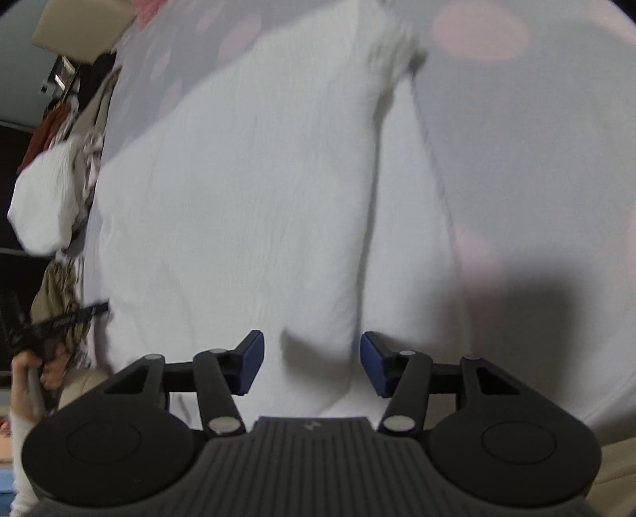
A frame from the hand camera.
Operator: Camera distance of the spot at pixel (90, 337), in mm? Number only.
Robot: 454
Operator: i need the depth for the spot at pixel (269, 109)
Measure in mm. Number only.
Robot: 226
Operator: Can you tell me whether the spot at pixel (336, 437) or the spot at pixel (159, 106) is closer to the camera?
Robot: spot at pixel (336, 437)
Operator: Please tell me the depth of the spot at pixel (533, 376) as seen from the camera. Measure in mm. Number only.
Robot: 114
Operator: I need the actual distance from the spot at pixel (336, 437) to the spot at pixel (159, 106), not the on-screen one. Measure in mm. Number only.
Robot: 538
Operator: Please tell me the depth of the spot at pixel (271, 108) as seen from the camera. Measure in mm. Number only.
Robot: 225
